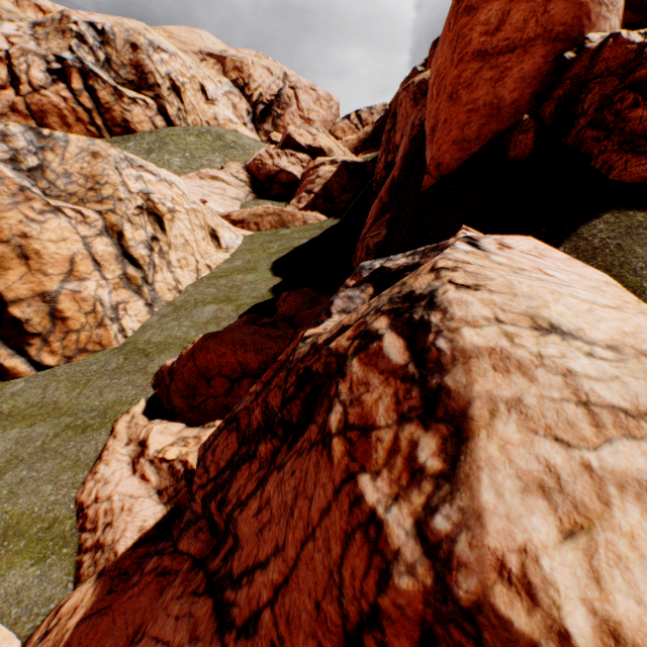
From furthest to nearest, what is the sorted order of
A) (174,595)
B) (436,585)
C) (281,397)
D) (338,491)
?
(174,595), (281,397), (338,491), (436,585)

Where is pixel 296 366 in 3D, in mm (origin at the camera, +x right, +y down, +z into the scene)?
(-257, 413, 3107)

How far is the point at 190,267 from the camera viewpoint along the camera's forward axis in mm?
15867

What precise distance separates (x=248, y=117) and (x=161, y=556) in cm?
7629

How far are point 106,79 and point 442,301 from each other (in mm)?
58654

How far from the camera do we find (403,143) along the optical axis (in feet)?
41.9

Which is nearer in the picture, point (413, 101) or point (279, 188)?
point (413, 101)

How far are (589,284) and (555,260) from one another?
0.61 m

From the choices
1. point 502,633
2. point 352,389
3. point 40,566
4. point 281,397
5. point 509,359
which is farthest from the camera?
point 40,566

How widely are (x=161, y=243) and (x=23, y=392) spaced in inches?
300

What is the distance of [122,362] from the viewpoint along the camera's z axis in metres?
10.7

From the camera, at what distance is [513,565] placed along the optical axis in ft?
4.15

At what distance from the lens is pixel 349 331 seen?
2699 mm

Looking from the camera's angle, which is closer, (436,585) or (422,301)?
(436,585)

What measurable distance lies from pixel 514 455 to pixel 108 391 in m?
10.9

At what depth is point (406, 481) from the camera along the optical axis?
1656 millimetres

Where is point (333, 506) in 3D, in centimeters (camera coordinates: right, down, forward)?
(6, 107, 188)

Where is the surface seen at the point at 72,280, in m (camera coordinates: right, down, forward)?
(-8.88, -1.52, 11.43)

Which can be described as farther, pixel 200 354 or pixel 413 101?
pixel 413 101

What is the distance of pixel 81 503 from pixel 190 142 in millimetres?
47017

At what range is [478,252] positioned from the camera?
2.84 m

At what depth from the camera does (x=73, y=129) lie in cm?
4200

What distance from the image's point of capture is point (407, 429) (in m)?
1.80
